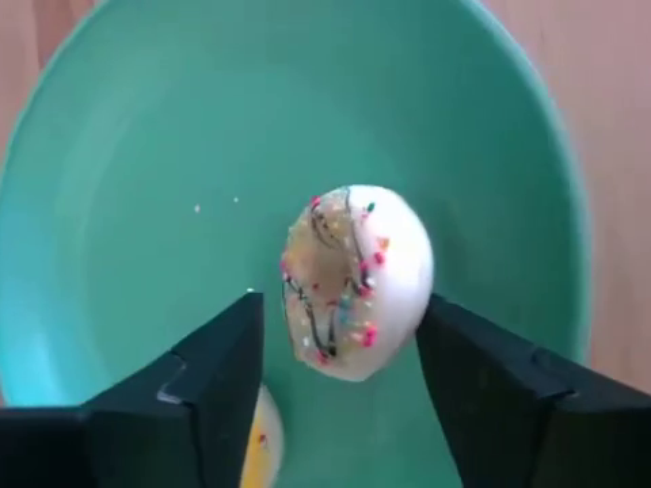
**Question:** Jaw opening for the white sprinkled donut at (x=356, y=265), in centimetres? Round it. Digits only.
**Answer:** 3

